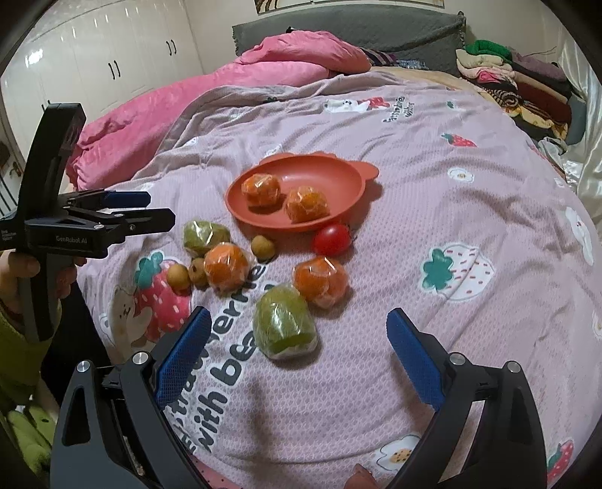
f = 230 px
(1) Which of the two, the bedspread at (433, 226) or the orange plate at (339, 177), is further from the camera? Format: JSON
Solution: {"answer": "orange plate"}
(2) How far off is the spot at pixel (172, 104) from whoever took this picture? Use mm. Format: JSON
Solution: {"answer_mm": 431}
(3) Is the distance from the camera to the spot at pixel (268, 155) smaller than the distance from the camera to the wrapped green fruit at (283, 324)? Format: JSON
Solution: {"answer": false}
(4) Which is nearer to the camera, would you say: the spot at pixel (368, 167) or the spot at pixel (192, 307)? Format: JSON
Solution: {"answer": "spot at pixel (192, 307)"}
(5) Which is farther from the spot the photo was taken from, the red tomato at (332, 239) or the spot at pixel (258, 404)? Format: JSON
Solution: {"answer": "red tomato at (332, 239)"}
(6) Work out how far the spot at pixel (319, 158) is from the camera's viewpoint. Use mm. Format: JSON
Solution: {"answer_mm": 268}
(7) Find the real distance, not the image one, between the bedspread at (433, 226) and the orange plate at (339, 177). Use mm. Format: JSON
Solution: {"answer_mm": 117}
